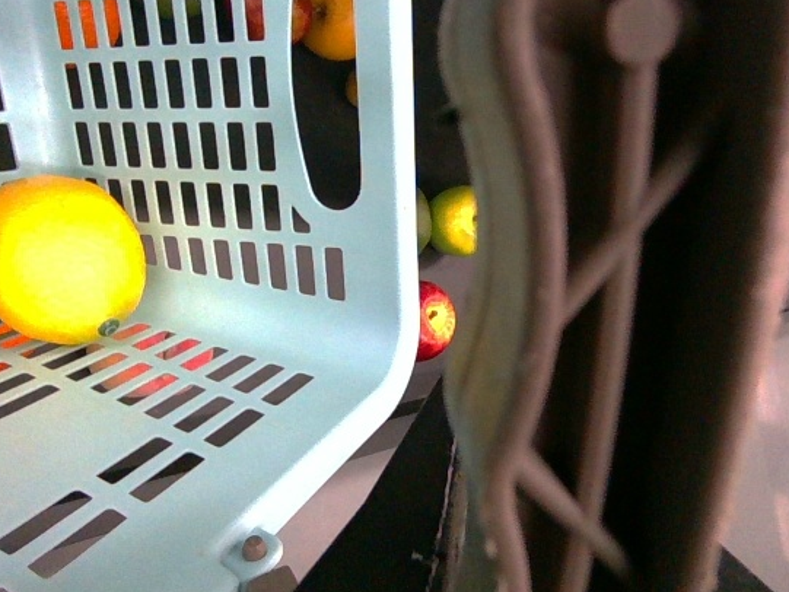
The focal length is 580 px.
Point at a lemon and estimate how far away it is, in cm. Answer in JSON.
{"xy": [59, 260], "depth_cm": 24.4}
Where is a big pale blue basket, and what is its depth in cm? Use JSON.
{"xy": [269, 379], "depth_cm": 24.2}
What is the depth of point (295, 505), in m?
0.19
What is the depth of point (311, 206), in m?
0.25
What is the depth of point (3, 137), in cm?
27.6
